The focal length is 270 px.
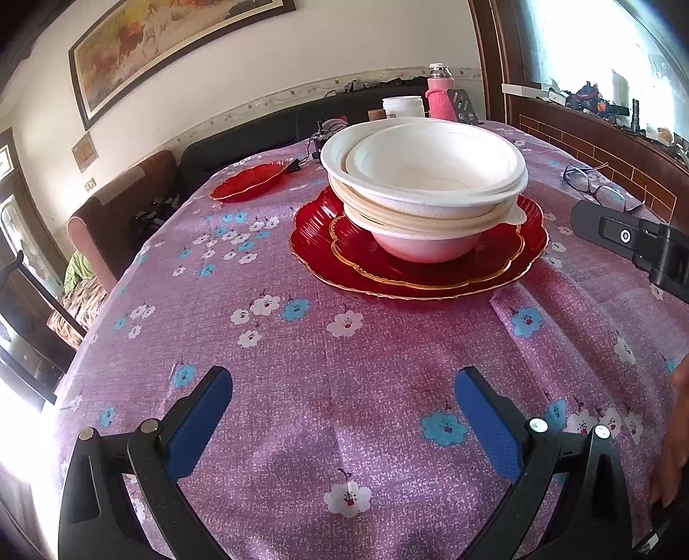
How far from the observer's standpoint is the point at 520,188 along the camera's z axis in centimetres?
12.7

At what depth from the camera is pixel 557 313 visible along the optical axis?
5.64 inches

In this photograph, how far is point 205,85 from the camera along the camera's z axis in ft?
3.958

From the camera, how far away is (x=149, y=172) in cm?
121.7

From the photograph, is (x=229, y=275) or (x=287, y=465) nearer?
(x=287, y=465)

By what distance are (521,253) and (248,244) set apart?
287mm

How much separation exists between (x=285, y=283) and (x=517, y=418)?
0.205 meters

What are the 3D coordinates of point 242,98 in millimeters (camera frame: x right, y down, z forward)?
(-680, -1287, 1336)

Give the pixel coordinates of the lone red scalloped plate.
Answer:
(248, 181)

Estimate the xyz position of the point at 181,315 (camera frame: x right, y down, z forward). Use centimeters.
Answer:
(-16.2, 2.5, 22.8)

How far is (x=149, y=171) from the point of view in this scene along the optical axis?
1.216m

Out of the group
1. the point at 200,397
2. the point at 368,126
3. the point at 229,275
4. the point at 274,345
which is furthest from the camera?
the point at 229,275

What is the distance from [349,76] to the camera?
51.77 inches

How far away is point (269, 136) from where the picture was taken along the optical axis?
4.442ft

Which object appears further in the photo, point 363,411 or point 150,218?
point 150,218

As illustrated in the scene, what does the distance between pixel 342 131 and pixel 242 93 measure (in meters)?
1.762

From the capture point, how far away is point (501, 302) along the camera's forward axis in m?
0.163

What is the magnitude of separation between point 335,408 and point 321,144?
474 millimetres
